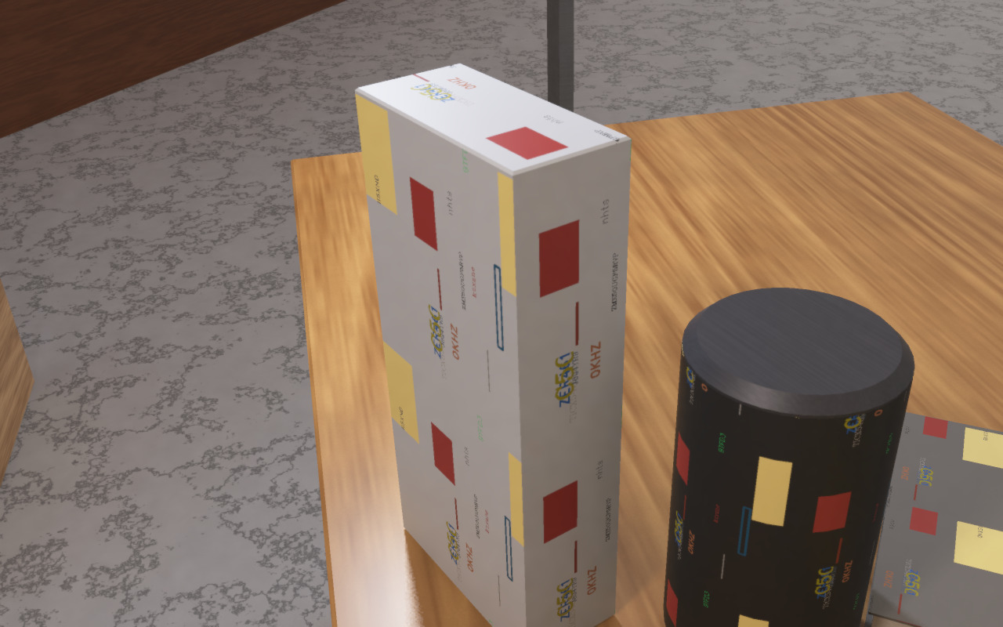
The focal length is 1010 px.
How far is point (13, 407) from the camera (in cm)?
171.3
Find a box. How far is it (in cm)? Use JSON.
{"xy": [502, 335], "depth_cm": 28.5}
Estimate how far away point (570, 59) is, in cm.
261.5
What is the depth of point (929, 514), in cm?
38.1
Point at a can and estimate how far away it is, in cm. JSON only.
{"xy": [782, 459], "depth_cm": 27.9}
